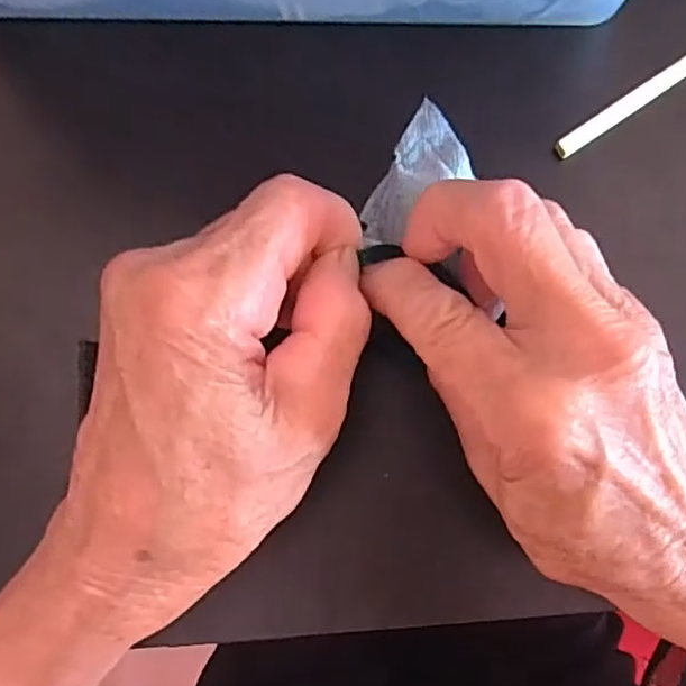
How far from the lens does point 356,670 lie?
0.40 m

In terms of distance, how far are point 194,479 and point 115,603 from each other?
4.3 centimetres

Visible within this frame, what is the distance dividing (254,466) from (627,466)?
9.7 cm

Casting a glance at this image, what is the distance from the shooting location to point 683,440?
0.17 metres

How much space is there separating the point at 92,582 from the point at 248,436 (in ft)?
0.19

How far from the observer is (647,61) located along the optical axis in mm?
251

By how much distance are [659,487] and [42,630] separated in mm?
172

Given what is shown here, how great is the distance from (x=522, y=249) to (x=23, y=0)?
7.80 inches

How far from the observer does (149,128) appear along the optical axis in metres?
0.48

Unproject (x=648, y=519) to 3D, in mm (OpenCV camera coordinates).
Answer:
(84, 49, 162)

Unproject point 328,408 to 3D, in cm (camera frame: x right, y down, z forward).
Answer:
(-0.3, 1.9, 18.0)

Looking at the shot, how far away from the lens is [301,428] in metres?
0.18

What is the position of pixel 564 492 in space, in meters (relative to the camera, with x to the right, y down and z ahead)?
(0.057, 0.039, 0.157)

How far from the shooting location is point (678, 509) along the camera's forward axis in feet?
0.54

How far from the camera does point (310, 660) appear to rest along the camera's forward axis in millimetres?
402

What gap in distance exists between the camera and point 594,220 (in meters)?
0.25

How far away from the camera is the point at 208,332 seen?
6.46 inches

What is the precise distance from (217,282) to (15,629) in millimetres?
112
